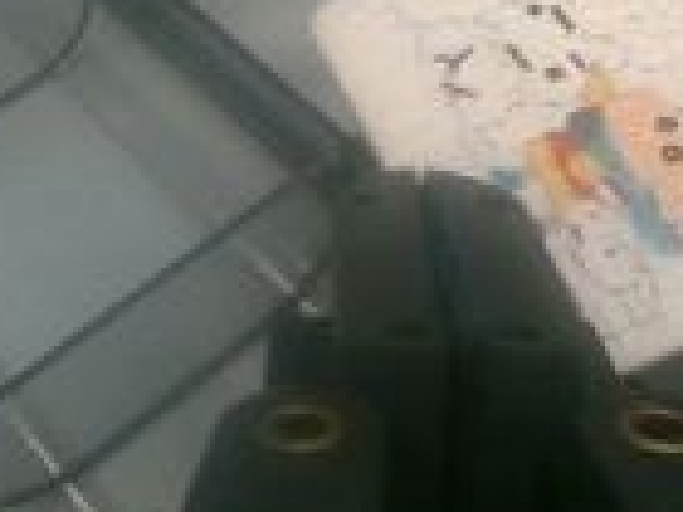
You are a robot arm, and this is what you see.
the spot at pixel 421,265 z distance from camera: 8.7cm
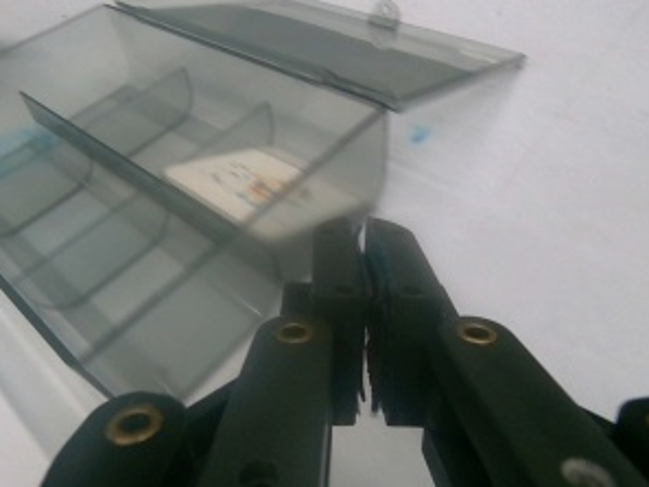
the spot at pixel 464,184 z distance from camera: 19.5cm
